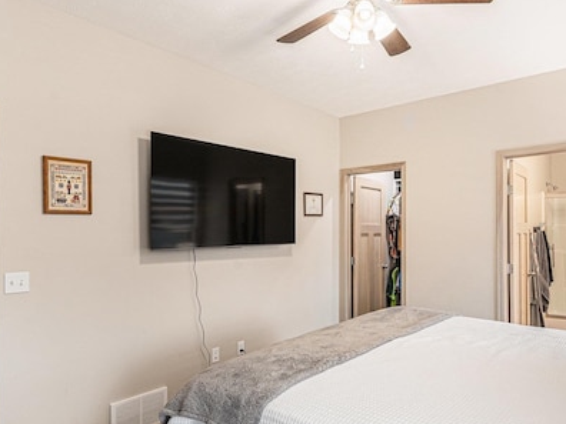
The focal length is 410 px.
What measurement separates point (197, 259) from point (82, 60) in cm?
148

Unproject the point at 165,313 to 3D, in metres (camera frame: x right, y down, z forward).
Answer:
(-0.81, 0.72, 2.95)

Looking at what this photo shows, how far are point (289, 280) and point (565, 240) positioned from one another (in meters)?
3.88

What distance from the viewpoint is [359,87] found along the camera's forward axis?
3.56m

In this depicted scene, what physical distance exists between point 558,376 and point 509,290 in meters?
1.85

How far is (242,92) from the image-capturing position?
354cm

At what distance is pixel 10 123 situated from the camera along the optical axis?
7.83ft

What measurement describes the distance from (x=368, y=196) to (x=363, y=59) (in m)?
1.95

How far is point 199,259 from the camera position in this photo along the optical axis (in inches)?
125

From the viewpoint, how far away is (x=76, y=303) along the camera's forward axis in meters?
2.55

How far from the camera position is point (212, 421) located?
151 cm

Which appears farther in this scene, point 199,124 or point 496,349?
point 199,124

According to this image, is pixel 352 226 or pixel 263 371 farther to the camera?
pixel 352 226

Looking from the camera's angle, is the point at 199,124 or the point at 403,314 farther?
the point at 199,124

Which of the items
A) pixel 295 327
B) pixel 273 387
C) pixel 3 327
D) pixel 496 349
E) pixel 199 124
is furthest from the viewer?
pixel 295 327

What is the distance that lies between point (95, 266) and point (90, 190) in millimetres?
464

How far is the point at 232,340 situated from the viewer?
335 centimetres

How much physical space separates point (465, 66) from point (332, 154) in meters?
1.68

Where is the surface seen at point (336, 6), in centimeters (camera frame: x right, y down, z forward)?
(32, -117, 237)

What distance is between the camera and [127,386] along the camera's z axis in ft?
9.00

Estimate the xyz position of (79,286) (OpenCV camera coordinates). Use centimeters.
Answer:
(-120, 45, 257)

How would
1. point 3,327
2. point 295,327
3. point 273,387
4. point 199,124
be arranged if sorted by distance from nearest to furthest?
point 273,387 < point 3,327 < point 199,124 < point 295,327

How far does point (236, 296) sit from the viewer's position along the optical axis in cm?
342
